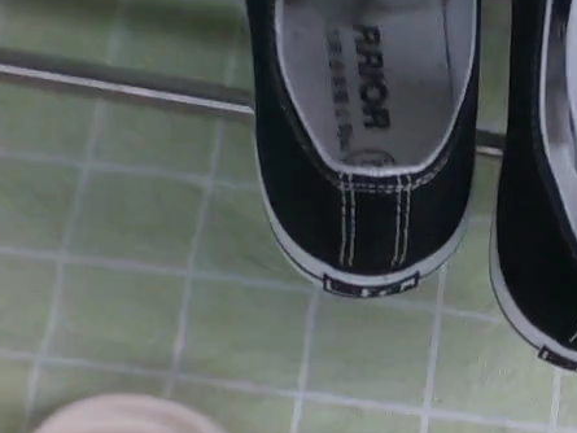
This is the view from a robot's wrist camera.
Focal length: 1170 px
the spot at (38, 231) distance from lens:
18 in
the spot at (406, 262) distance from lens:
13 in
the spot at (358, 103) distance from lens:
13 in
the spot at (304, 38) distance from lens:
14 in
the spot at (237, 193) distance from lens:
17 in
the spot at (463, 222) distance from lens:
14 in
